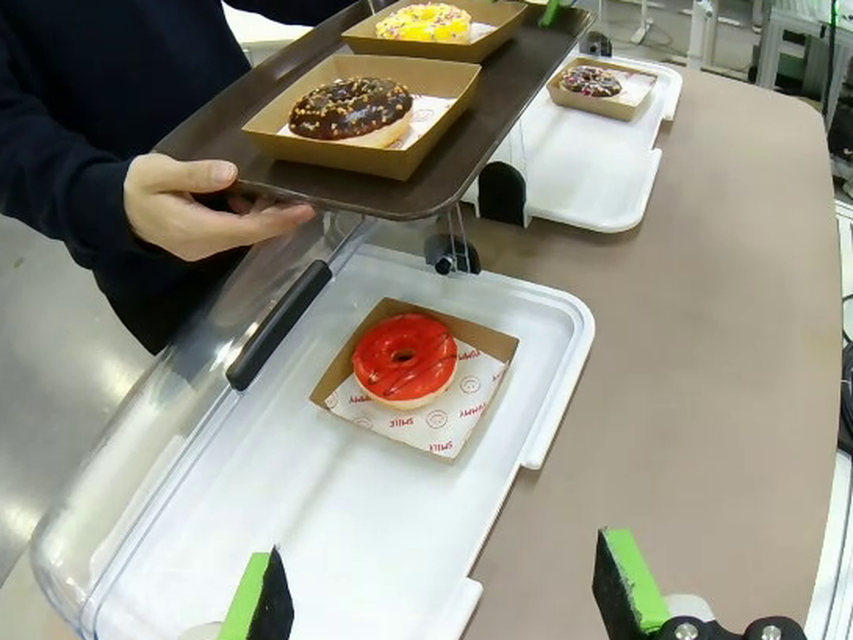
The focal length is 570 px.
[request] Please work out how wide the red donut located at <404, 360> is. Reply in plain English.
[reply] roughly 9.2 cm
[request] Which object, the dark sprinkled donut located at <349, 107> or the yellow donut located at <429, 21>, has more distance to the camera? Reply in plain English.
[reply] Looks like the yellow donut.
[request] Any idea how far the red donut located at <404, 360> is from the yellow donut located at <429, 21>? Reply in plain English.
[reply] Straight line: 32.3 cm.
